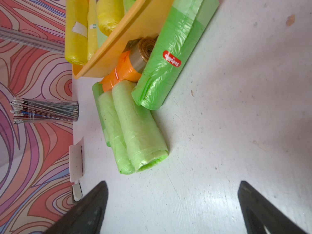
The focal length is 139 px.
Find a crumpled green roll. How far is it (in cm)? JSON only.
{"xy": [170, 56], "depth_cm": 16.8}
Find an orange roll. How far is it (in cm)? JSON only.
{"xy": [120, 71], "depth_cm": 24.6}
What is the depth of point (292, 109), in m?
0.116
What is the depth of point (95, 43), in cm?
31.1
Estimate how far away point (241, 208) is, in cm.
9.3
